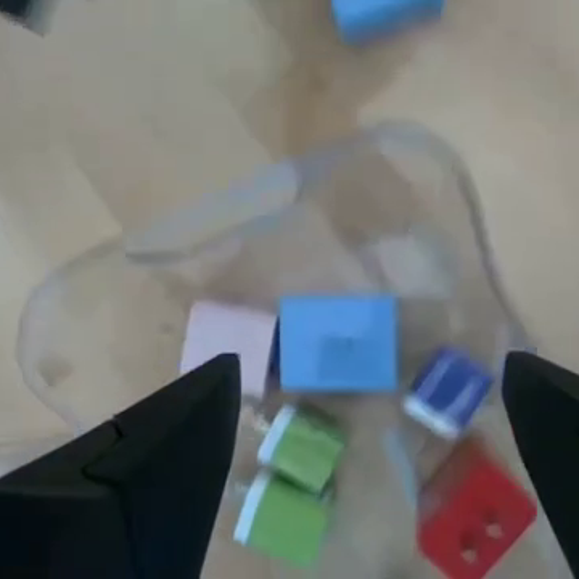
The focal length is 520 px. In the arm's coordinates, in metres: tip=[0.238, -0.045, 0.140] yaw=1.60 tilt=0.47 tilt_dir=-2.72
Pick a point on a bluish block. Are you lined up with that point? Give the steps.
Bluish block: at (454, 380)
Where the gripper would land: (410, 345)
Gap right in the picture: about 0.021 m
Gap up in the picture: about -0.014 m
Picture right, in the arm's axes = (cos(yaw), sin(yaw)) = (cos(1.60), sin(1.60)) = (-0.029, 1.000)
Picture up, in the arm's axes = (-sin(yaw), cos(yaw)) = (-1.000, -0.029)
Move = gap right * picture right + gap up * picture up = 0.021 * (-0.029, 1.000) + (-0.014) * (-1.000, -0.029) = (0.013, 0.021) m
New position = tip + move = (0.238, -0.045) + (0.013, 0.021) = (0.251, -0.024) m
Distance to move = sqrt(0.013^2 + 0.021^2) = 0.025 m
Lined up (within 0.02 m)? 0.025 >= 0.02, so no
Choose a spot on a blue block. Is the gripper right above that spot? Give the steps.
Blue block: at (336, 328)
Where the gripper would land: (410, 345)
Gap right in the picture: about -0.033 m
Gap up in the picture: about 0.009 m
Picture right, in the arm's axes = (cos(yaw), sin(yaw)) = (cos(1.60), sin(1.60)) = (-0.029, 1.000)
Picture up, in the arm's axes = (-sin(yaw), cos(yaw)) = (-1.000, -0.029)
Move = gap right * picture right + gap up * picture up = -0.033 * (-0.029, 1.000) + 0.009 * (-1.000, -0.029) = (-0.008, -0.033) m
New position = tip + move = (0.238, -0.045) + (-0.008, -0.033) = (0.230, -0.078) m
Distance to move = sqrt((-0.008)^2 + (-0.033)^2) = 0.034 m
Lined up (within 0.02 m)? 0.034 >= 0.02, so no
